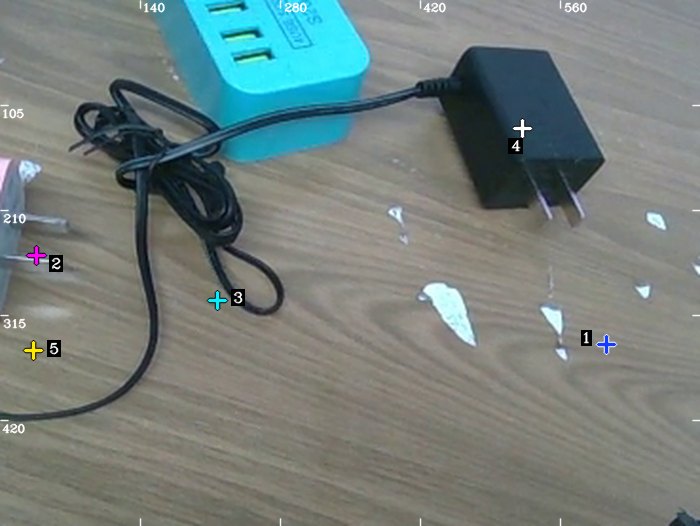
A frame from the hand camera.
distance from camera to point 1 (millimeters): 236
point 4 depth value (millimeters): 239
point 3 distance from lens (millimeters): 213
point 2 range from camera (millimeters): 192
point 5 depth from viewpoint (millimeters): 193
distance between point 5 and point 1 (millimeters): 170
